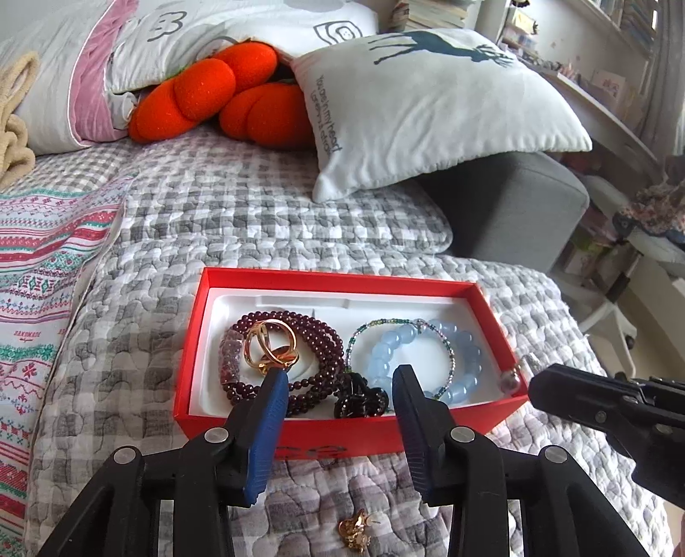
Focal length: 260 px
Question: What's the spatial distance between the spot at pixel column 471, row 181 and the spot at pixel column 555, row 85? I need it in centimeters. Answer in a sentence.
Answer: The segment joining the spot at pixel column 471, row 181 and the spot at pixel column 555, row 85 has a length of 63.2 cm.

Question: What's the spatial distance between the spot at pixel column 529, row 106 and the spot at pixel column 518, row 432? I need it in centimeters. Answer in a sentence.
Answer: The segment joining the spot at pixel column 529, row 106 and the spot at pixel column 518, row 432 has a length of 38.3 cm.

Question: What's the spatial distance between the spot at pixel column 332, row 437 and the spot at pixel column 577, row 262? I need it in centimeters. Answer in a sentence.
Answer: The segment joining the spot at pixel column 332, row 437 and the spot at pixel column 577, row 262 has a length of 145.5 cm.

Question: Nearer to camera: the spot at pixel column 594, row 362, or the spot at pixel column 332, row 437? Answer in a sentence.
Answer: Depth-wise, of the spot at pixel column 594, row 362 and the spot at pixel column 332, row 437, the nearer is the spot at pixel column 332, row 437.

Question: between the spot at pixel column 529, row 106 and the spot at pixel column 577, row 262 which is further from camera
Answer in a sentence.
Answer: Of the spot at pixel column 529, row 106 and the spot at pixel column 577, row 262, the one sitting further away is the spot at pixel column 577, row 262.

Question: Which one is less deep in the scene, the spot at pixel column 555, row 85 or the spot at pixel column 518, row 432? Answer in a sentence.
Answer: Depth-wise, of the spot at pixel column 555, row 85 and the spot at pixel column 518, row 432, the nearer is the spot at pixel column 518, row 432.

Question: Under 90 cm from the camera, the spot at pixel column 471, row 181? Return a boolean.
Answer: true

